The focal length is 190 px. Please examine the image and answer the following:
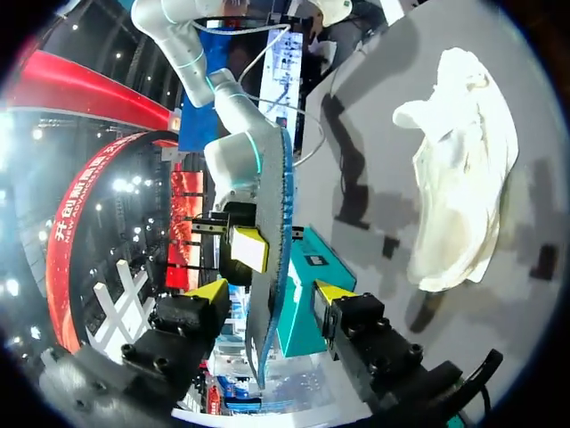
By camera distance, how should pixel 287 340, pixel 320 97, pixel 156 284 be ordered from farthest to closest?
pixel 156 284, pixel 320 97, pixel 287 340

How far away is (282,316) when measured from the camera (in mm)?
621

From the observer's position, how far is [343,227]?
1.613ft

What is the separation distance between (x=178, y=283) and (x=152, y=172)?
4769 millimetres

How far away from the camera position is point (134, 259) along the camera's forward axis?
5096 mm

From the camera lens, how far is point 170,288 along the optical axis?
6976 mm

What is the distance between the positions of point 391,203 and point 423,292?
0.17 meters

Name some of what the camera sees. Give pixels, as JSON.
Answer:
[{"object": "shoe", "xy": [464, 177]}, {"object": "insole", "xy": [272, 205]}]

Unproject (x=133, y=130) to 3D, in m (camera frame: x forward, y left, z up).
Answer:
(4.015, 4.362, 2.464)

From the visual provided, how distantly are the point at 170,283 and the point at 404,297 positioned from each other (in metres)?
8.92

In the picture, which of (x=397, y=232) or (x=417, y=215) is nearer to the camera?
(x=417, y=215)

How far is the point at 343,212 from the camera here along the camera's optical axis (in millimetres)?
496

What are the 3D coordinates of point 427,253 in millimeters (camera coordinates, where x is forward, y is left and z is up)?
(142, -149, -41)

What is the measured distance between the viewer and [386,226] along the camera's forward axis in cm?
32.1

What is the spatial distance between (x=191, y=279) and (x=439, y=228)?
8506 mm

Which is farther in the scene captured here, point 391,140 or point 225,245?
point 391,140

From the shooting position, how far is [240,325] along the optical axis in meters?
5.45

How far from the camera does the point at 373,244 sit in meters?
0.36
